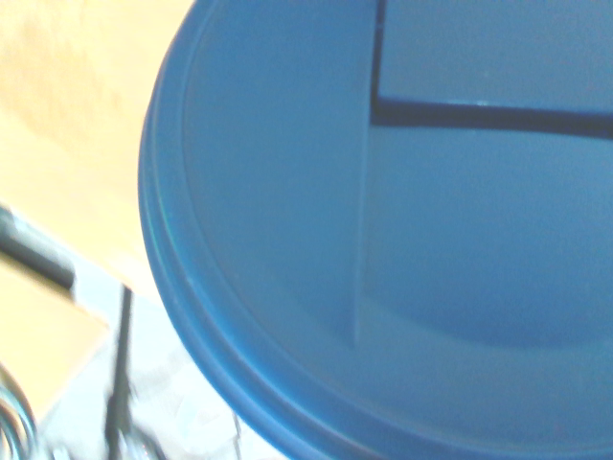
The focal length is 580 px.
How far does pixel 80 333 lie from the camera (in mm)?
435

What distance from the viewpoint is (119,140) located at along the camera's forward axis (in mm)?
359

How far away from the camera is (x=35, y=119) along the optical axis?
345 mm

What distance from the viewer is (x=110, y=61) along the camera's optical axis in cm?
33.9

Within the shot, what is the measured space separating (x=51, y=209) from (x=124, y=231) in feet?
0.15

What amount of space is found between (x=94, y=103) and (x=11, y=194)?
7.9cm

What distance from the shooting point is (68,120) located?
1.144 feet

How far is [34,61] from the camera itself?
13.05 inches

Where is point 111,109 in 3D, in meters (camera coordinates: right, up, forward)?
(-0.117, 0.069, 0.350)

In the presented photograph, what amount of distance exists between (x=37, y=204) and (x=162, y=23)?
5.46 inches

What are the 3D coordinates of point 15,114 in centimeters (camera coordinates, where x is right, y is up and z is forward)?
(-17.0, 6.4, 34.1)

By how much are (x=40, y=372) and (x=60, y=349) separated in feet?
0.08

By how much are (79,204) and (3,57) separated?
96 millimetres

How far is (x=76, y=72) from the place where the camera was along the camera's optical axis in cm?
33.8

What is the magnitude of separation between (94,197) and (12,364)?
0.515ft

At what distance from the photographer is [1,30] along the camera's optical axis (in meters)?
0.32

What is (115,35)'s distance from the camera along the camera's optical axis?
334mm

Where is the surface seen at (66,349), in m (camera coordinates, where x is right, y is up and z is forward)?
(-0.180, -0.093, 0.437)
